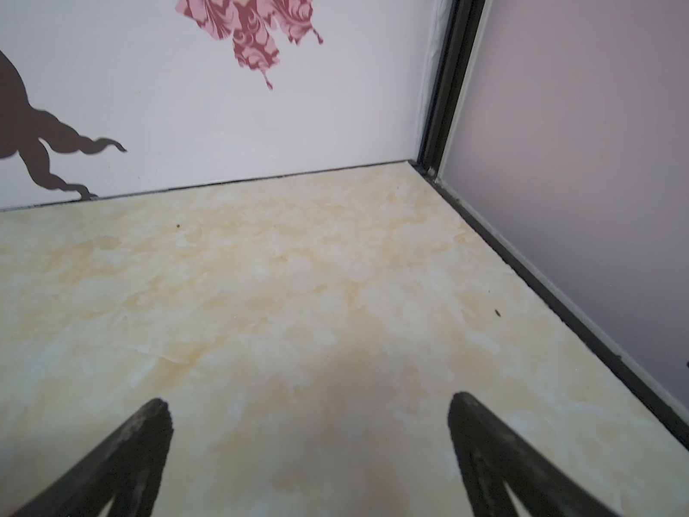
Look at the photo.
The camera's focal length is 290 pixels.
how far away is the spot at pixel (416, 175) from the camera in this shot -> About 0.45 m.
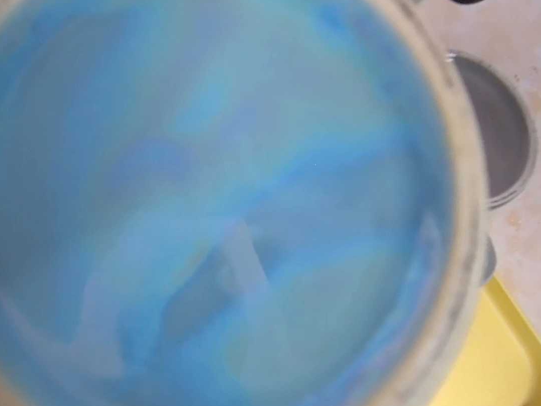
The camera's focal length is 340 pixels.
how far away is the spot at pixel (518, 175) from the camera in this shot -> About 0.18 m.
